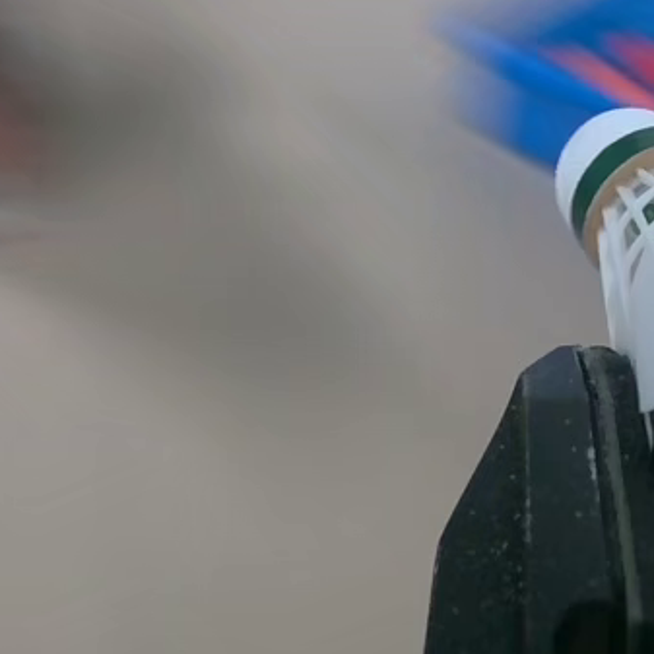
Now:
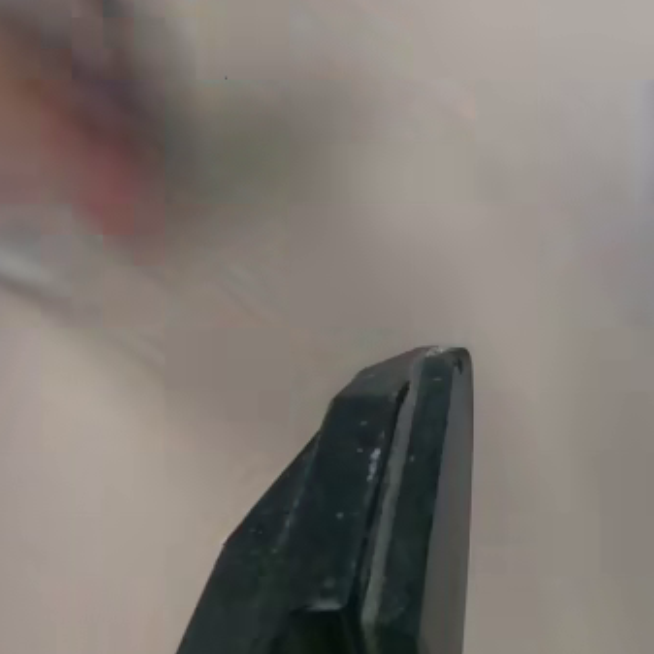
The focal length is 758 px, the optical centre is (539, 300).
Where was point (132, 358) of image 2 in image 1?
[28, 253]
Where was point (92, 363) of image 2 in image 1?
out of view
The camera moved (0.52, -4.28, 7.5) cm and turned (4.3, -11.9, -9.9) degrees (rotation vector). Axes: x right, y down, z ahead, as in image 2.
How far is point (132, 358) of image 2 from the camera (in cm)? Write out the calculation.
In image 1: (28, 253)
Lens distortion: too large to triangulate
Estimated depth ≈ 24.9 cm
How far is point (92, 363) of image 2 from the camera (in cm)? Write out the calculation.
In image 1: out of view, so can't triangulate
Estimated depth ≈ 24.3 cm
